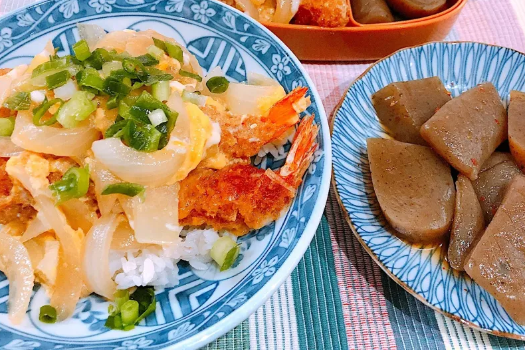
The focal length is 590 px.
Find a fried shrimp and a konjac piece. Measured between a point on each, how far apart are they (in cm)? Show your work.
Fried shrimp: at (246, 189), depth ≈ 29.0 cm
Konjac piece: at (522, 248), depth ≈ 31.7 cm
Difference in the image plane ≈ 15.2 cm
Depth difference = 31.7 - 29.0 = 2.7 cm
Total distance = √(difference in the image plane² + depth difference²) = √(15.2² + 2.7²) = 15.4 cm
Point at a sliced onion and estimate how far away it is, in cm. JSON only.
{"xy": [66, 258], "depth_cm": 27.8}
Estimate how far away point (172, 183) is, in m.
0.288
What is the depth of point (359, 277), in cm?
33.4
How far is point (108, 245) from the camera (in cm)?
27.8
